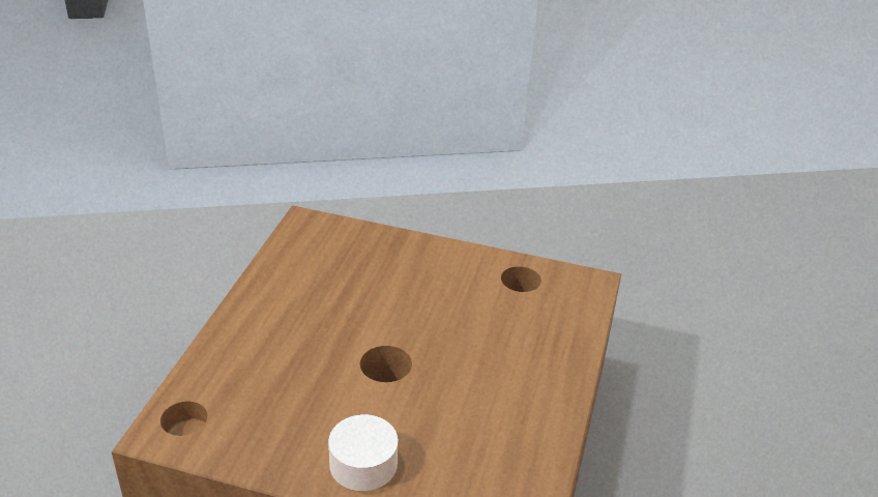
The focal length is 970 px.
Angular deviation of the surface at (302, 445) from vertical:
90 degrees
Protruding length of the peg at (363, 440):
11 millimeters
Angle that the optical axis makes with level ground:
37 degrees
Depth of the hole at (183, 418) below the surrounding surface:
8 millimeters
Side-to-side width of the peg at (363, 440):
21 millimeters
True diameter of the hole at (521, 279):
16 millimeters
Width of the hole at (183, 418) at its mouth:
15 millimeters
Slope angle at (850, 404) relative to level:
0 degrees
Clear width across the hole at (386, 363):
18 millimeters
